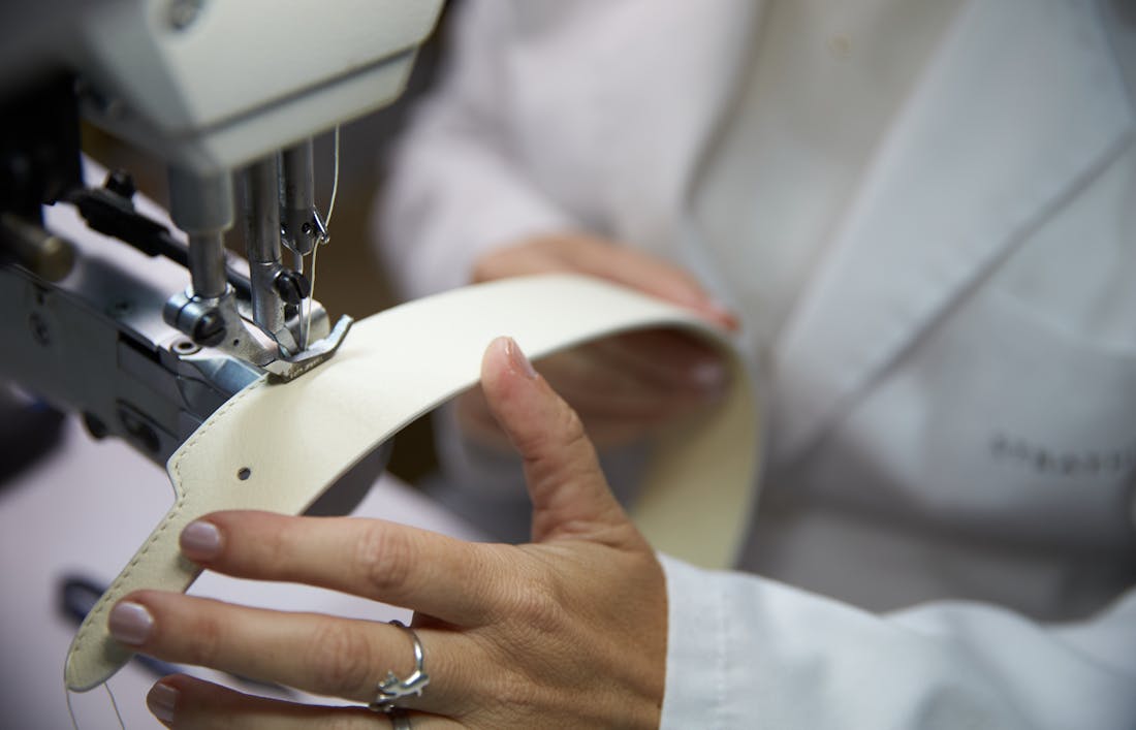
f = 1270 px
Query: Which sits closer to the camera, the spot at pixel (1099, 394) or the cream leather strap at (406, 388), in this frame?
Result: The cream leather strap at (406, 388)
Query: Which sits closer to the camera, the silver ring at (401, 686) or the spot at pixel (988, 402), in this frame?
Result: The silver ring at (401, 686)
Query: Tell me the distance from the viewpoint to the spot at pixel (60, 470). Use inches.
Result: Roughly 16.9 in
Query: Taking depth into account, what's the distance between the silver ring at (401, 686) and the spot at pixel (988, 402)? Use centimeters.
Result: Roughly 27.3 cm
